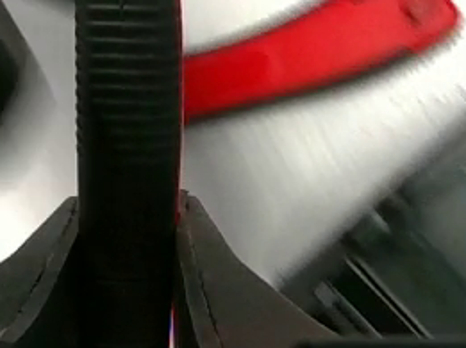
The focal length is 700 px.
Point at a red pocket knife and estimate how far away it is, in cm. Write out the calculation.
Location: (127, 90)
Edges: (78, 132), (181, 131)
Apparent span = √((181 - 78)² + (132 - 131)²) = 103 px
True span ≈ 1.6 cm
Depth = focal length · true span / apparent span = 700 · 1.6 / 103 = 10.9 cm
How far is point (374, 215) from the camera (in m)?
0.205
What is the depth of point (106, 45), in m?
0.105
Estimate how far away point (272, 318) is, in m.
0.083
